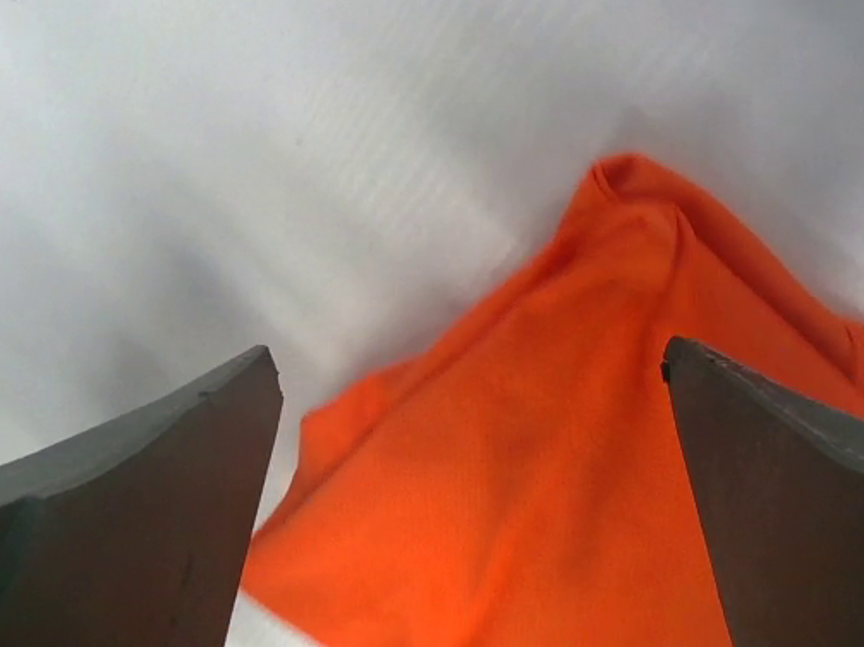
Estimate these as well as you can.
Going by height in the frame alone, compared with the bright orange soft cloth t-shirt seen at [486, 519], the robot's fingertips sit higher.
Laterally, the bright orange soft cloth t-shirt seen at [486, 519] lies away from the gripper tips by 0.004m to the right.
